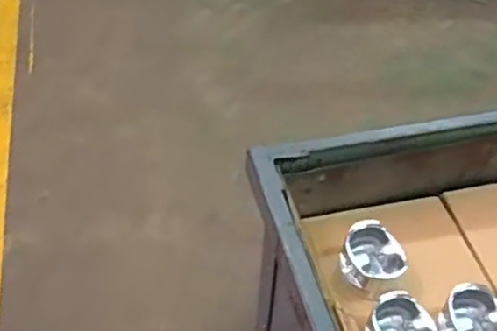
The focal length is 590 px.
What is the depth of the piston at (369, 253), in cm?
69.1
